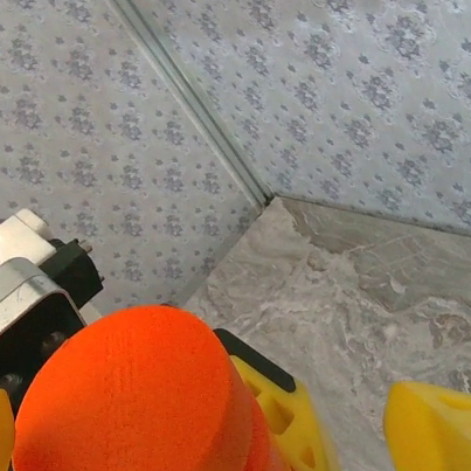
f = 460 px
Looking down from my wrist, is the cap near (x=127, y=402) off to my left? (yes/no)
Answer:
Yes
